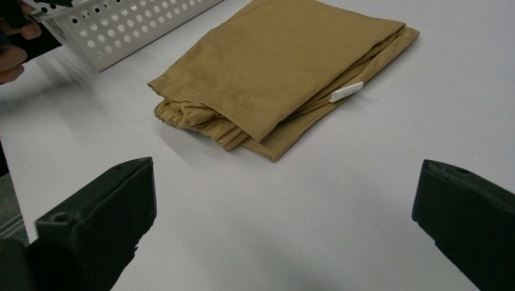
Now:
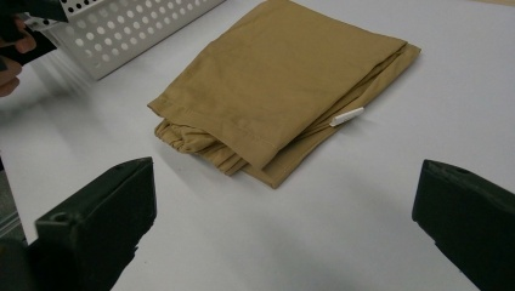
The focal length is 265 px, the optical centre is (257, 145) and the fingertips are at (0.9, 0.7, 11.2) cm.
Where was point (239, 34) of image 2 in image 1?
[240, 22]
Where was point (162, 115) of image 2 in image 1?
[162, 94]
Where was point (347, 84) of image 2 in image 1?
[346, 62]
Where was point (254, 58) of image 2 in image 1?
[254, 43]
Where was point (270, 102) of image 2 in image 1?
[270, 80]
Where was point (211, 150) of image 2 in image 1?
[211, 125]
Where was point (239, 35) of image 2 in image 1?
[240, 24]
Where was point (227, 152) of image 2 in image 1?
[226, 126]
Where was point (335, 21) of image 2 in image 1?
[334, 8]
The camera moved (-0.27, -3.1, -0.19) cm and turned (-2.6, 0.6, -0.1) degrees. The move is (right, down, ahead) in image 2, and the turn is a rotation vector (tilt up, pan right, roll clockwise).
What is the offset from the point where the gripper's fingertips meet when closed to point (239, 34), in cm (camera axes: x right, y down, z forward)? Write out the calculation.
Same point in image 1: (240, 22)
Lens distortion: small
Without the rotation = (240, 22) rotated by (2.6, -0.6, 0.1) degrees = (237, 7)
Parallax in y = 7 − 34 = -27 px
Pixels from centre = 7 − 145 = -138 px
Depth = (focal length × move down − pixels from centre × move ahead) / parallax = (265 × (-3.1) − (-138) × (-0.19)) / (-27) = (-821.5 − 26.22) / (-27) = -847.72 / (-27) = 31.4 cm
Right of the camera = (x − centre x) × depth / focal length = (239 − 257) × 31.4 / 265 = -2.1 cm
Down from the camera = (y − centre y) × depth / focal length = (34 − 145) × 31.4 / 265 = -13.2 cm
Offset = (right, down, depth) − fingertips = (-2.1, -13.2, 31.4) − (0.9, 0.7, 11.2) = (-3.0, -13.9, 20.2) cm
Between the fingers? no
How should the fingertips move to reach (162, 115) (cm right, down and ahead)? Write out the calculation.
Same point in image 1: (162, 94)
Lens distortion: small
Without the rotation = (162, 94) rotated by (2.6, -0.6, 0.1) degrees = (158, 81)
Parallax in y = 81 − 115 = -34 px
Pixels from centre = 81 − 145 = -64 px
Depth = (focal length × move down − pixels from centre × move ahead) / parallax = (265 × (-3.1) − (-64) × (-0.19)) / (-34) = (-821.5 − 12.16) / (-34) = -833.66 / (-34) = 24.5 cm
Right of the camera = (x − centre x) × depth / focal length = (162 − 257) × 24.5 / 265 = -8.8 cm
Down from the camera = (y − centre y) × depth / focal length = (115 − 145) × 24.5 / 265 = -2.8 cm
Offset = (right, down, depth) − fingertips = (-8.8, -2.8, 24.5) − (0.9, 0.7, 11.2) = (-9.7, -3.5, 13.3) cm
Between the fingers? no
